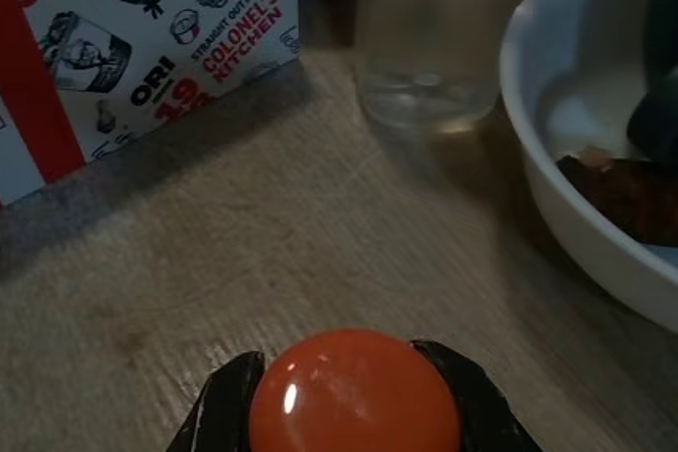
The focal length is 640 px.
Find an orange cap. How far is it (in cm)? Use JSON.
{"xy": [354, 435], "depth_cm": 7.3}
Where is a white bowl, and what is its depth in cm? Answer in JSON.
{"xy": [572, 76], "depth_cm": 23.3}
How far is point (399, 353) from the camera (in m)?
0.082
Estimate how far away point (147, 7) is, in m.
0.227
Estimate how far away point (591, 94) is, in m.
0.236
